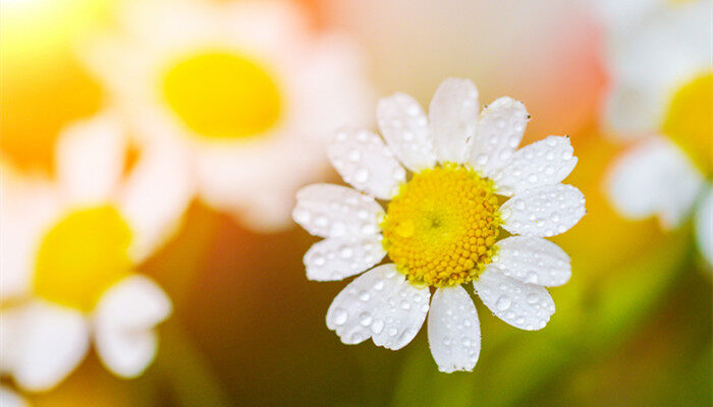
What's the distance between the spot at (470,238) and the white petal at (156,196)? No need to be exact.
3 cm

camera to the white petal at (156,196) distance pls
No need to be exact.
9 cm

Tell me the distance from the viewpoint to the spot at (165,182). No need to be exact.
9 cm

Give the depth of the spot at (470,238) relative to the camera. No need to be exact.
8 cm

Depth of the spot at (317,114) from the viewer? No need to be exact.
9 cm

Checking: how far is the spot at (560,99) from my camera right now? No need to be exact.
8 cm

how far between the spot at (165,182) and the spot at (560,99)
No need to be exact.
3 cm

